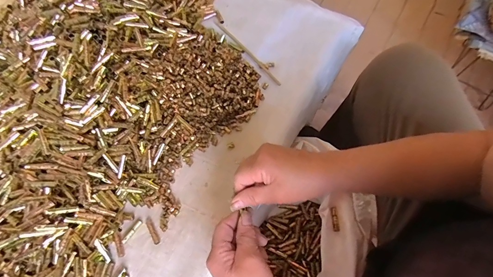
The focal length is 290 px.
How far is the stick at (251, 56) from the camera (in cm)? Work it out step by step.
Opposite edges: (214, 19), (281, 83)
Physical size ~ 18.9 cm
Size in the image = sqrt((281 - 214)**2 + (83 - 19)**2) = 93 px
Depth = focal length * physical size / size in the image = 290 * 18.9 / 93 = 58.9 cm
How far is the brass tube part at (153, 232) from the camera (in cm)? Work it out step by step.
Opposite edges: (147, 217), (158, 244)
Physical size ~ 4.7 cm
Size in the image = sqrt((158 - 147)**2 + (244 - 217)**2) = 29 px
Depth = focal length * physical size / size in the image = 290 * 4.7 / 29 = 47.0 cm
